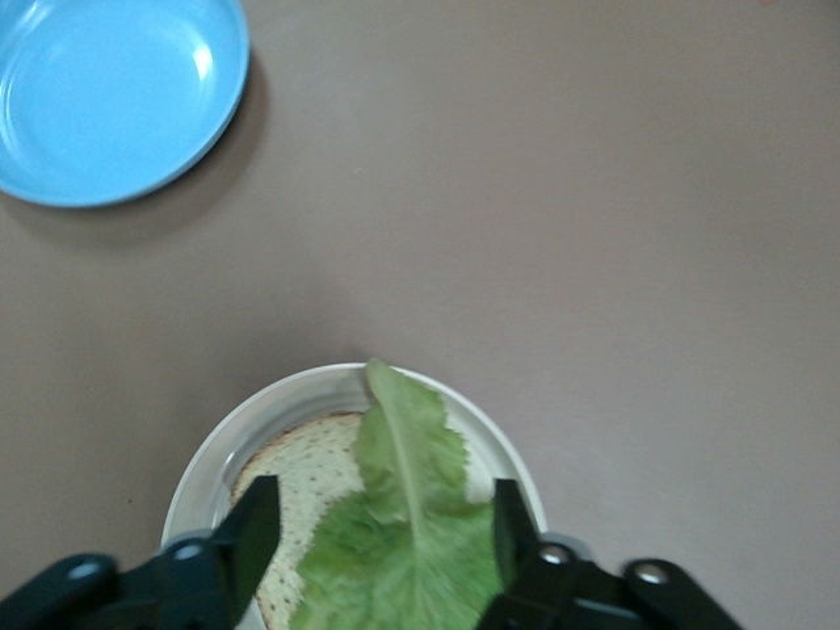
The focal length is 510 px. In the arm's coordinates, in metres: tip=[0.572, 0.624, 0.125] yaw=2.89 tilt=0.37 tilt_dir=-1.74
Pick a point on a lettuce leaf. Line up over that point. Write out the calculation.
Lettuce leaf: at (410, 519)
Where the gripper would land: (407, 482)
Gap right in the picture ≈ 0.002 m
Gap up in the picture ≈ -0.018 m
Picture right, in the arm's axes = (cos(yaw), sin(yaw)) = (cos(2.89), sin(2.89)) = (-0.969, 0.249)
Picture up, in the arm's axes = (-sin(yaw), cos(yaw)) = (-0.249, -0.969)
Move = gap right × picture right + gap up × picture up = 0.002 × (-0.969, 0.249) + (-0.018) × (-0.249, -0.969) = (0.003, 0.018) m
Goal = tip + move = (0.572, 0.624) + (0.003, 0.018) = (0.575, 0.642) m
Length of the move = √(0.003² + 0.018²) = 0.018 m
Lined up before moving (within 0.02 m)? 0.018 < 0.02, so yes
